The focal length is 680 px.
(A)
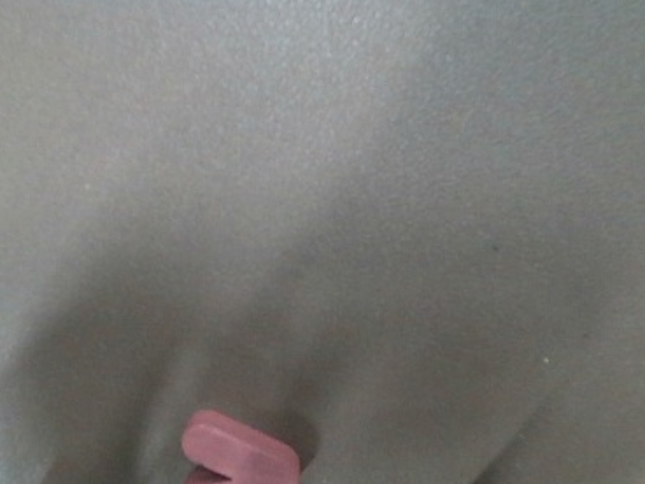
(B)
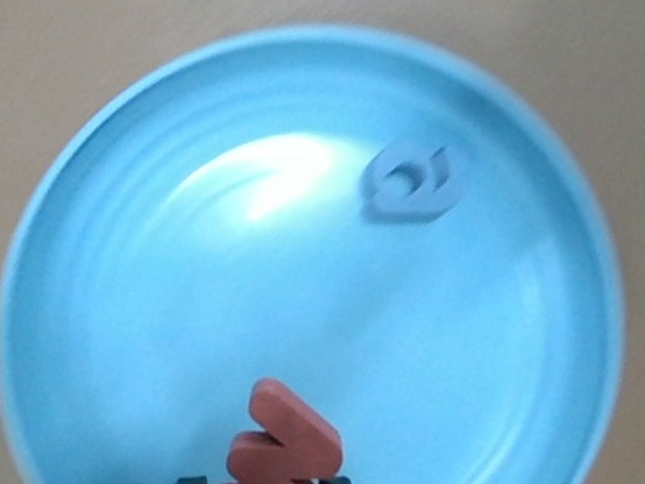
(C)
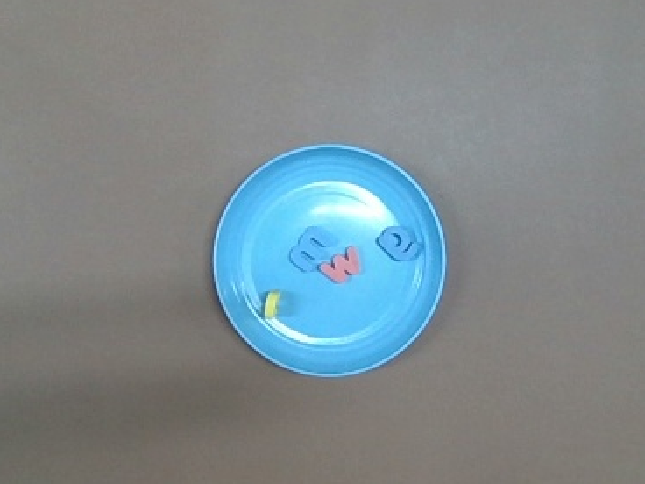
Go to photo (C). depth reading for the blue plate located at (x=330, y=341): 60 cm
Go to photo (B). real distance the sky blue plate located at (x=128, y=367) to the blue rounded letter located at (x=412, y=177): 12 cm
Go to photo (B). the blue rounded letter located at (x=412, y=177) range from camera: 23 cm
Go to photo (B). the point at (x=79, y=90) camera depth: 22 cm
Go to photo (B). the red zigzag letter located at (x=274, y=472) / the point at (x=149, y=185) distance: 12 cm
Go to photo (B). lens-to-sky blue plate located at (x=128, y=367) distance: 23 cm
